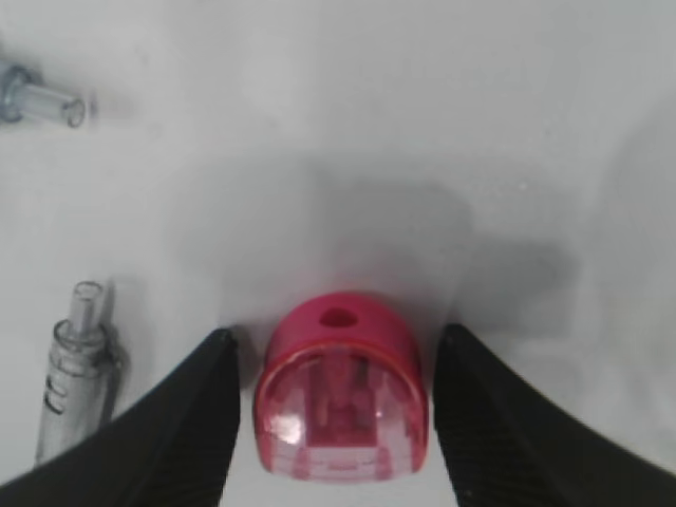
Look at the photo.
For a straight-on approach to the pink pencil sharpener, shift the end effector 1 millimeter to the right and 3 millimeters down.
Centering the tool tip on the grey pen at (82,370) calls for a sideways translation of 57 millimeters to the left.
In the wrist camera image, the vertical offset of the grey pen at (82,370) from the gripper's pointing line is 3 millimeters down.
